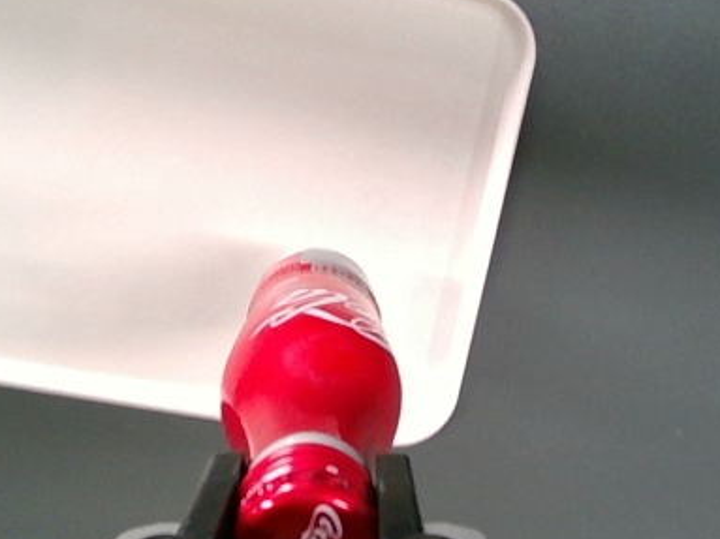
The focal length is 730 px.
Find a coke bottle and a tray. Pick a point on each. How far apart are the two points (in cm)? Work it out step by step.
Coke bottle: pixel (311, 378), depth ≈ 17.3 cm
Tray: pixel (78, 149), depth ≈ 40.4 cm
Gap in the image plane ≈ 16.5 cm
Depth gap = 40.4 - 17.3 = 23.1 cm
Straight-line distance = √(gap in the image plane² + depth gap²) = √(16.5² + 23.1²) = 28.4 cm
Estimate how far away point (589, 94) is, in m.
0.43
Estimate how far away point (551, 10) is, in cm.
42.0
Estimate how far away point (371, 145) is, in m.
0.42
